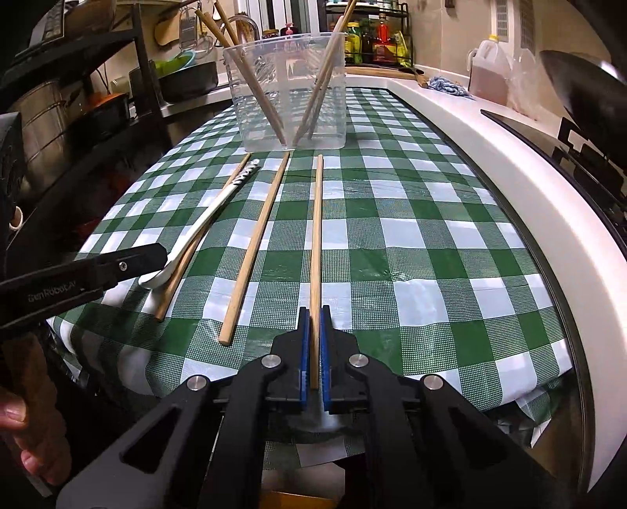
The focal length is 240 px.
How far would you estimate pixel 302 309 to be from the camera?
0.389ft

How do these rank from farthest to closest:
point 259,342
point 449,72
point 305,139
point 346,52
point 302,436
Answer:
point 346,52 > point 449,72 > point 305,139 > point 259,342 > point 302,436

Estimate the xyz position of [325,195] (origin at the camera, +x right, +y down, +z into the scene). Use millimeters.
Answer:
(10, -55, 212)

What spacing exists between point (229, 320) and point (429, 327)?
115 mm

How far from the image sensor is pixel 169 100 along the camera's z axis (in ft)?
1.940

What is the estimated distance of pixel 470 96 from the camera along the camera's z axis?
429 mm

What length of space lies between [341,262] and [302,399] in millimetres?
104

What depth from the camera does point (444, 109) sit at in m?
0.271

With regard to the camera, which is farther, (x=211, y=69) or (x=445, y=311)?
(x=211, y=69)

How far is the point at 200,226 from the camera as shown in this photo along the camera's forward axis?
0.184m

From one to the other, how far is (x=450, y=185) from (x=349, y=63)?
1.026 meters

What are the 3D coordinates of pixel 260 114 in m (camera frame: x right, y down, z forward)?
(-0.069, -0.183, 0.266)

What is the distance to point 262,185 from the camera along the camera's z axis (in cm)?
23.2

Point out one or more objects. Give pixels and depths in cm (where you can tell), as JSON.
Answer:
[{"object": "white spoon", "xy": [211, 211], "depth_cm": 19.6}, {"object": "clear plastic container", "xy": [290, 78]}, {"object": "jug", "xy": [488, 70]}]

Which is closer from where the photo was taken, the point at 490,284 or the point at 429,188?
the point at 490,284

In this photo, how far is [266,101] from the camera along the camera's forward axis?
25.2 cm

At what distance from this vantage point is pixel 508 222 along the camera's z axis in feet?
0.573

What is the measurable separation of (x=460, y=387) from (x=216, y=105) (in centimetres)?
92.2
